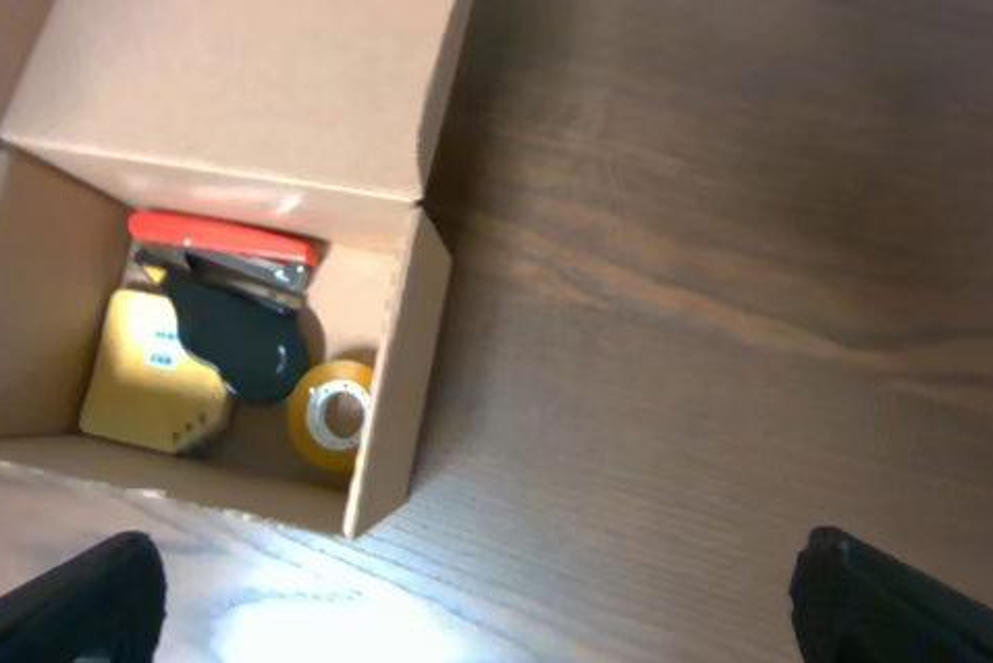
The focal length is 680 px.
- Sideways adjustment for the yellow roll? Give it in metres. Use a full sentence.
- Taken left-right from the claw, the yellow roll is located 0.068 m to the left.
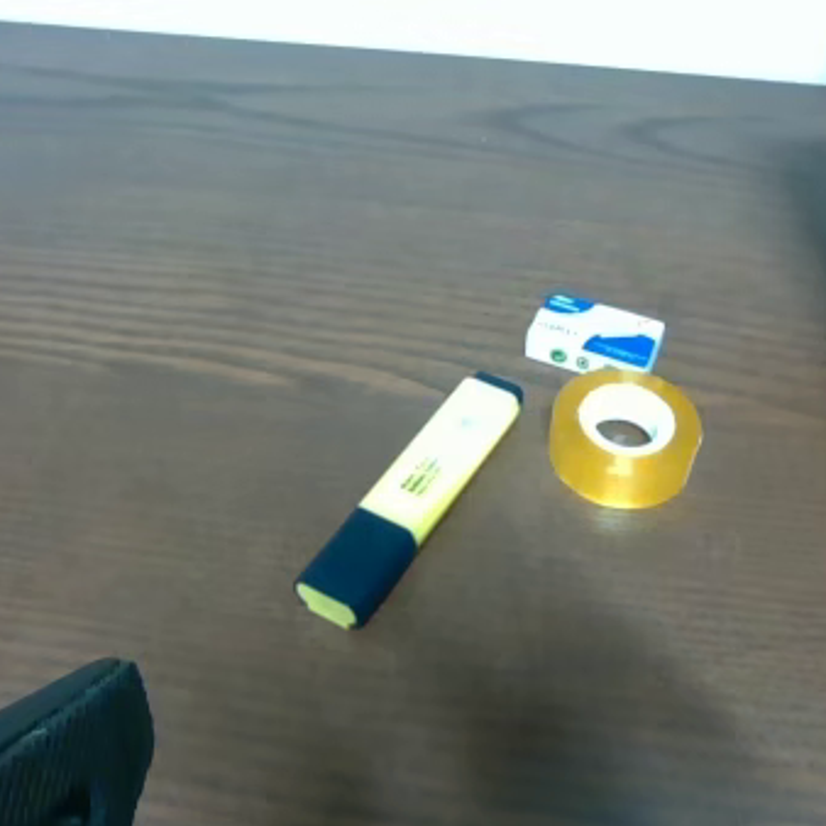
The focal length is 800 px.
- Sideways adjustment for the yellow roll? Give it in metres. Use a full sentence.
- Taken left-right from the claw, the yellow roll is located 0.039 m to the right.
